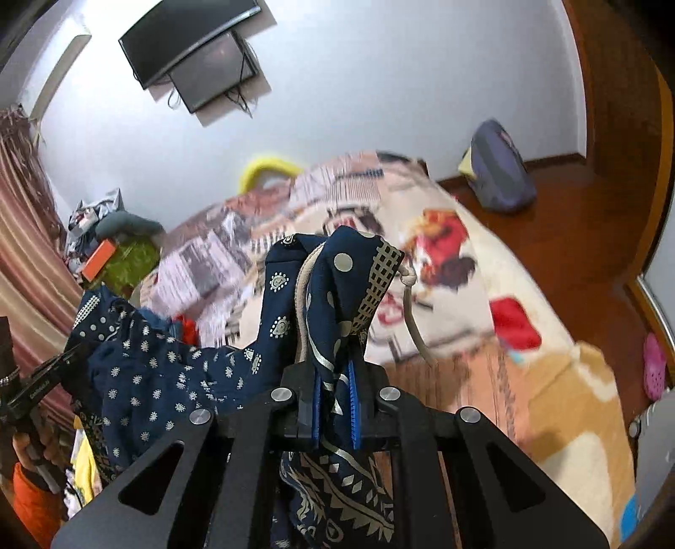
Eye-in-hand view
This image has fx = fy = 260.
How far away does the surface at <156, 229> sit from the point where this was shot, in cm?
146.6 centimeters
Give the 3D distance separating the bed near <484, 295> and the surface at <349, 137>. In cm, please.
112.2 centimeters
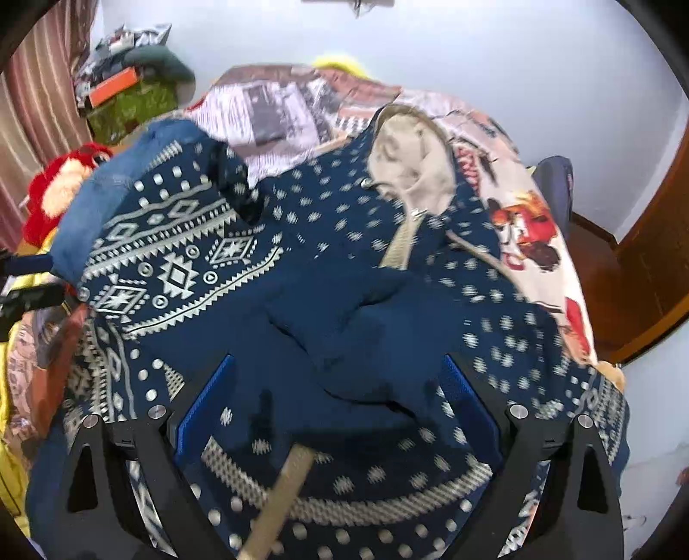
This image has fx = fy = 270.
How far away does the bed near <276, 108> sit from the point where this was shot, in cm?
39.6 centimeters
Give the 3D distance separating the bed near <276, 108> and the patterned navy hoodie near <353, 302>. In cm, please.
40.8 centimeters
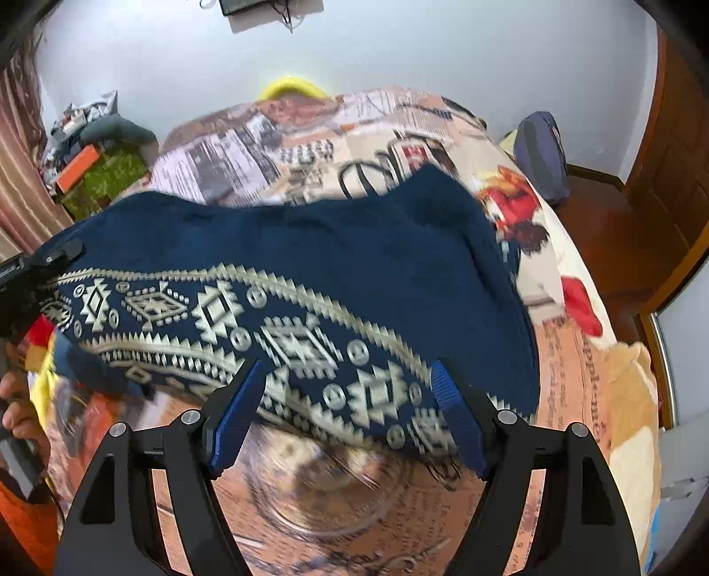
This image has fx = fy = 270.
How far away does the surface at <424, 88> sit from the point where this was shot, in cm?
94.5 centimeters
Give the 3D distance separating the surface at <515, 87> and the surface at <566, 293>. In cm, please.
123.7 centimeters
